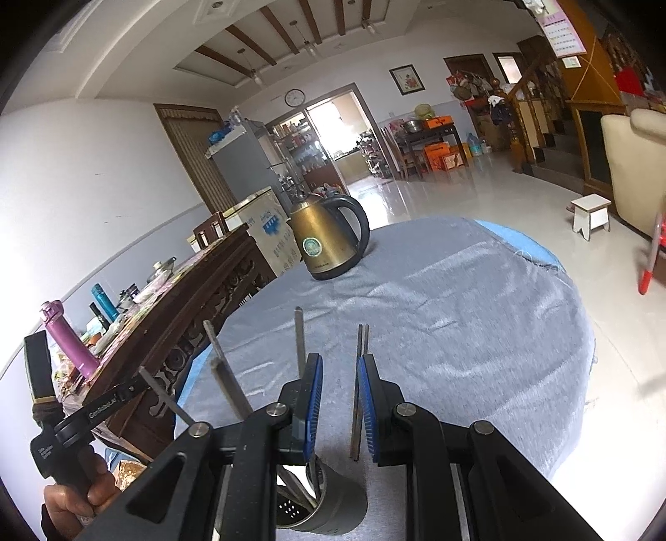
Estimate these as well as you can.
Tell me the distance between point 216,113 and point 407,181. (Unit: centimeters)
330.6 centimeters
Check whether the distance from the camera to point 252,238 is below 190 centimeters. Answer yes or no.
yes
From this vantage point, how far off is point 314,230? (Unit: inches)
23.9 inches
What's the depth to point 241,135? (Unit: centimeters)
241.6 centimeters
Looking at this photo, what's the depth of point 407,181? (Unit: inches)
146.2 inches
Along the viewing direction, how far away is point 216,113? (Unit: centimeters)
296.4 centimeters
